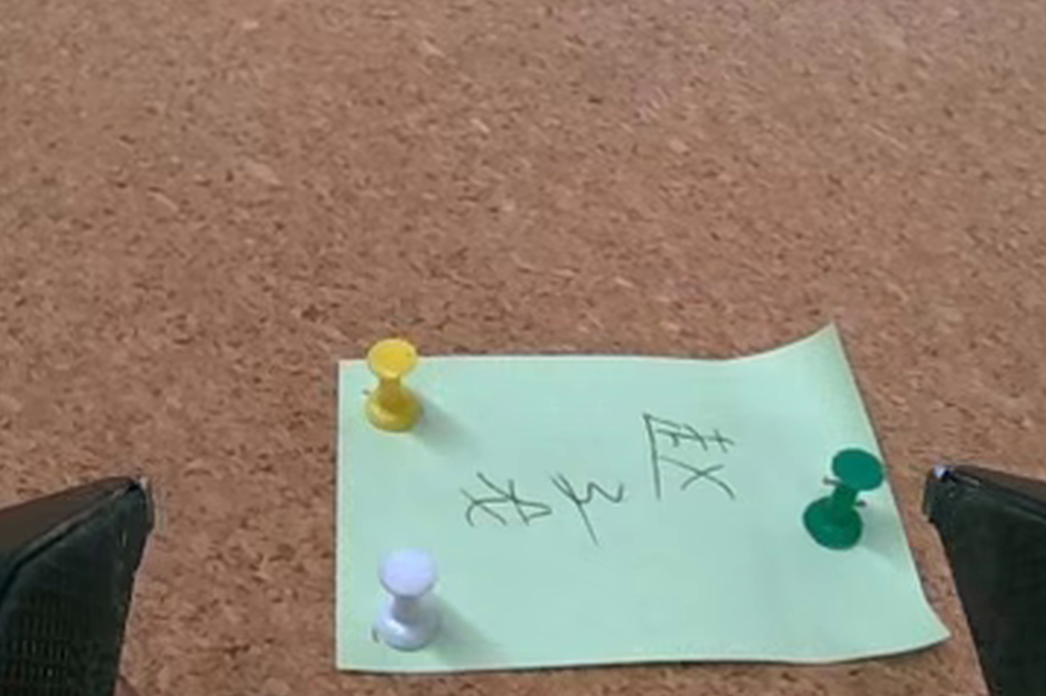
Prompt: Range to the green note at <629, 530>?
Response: It's roughly 15.2 centimetres from the lens.

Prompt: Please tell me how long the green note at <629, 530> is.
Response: Probably 7.7 centimetres.

